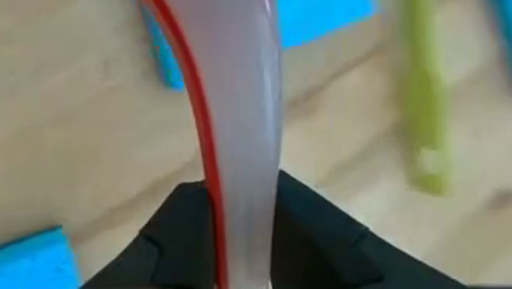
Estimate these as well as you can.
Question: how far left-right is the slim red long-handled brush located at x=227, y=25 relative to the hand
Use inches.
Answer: 0.1 in to the left.

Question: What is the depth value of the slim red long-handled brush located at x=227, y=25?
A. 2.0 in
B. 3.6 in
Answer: B

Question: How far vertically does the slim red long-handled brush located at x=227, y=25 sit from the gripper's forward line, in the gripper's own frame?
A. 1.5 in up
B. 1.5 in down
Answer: A

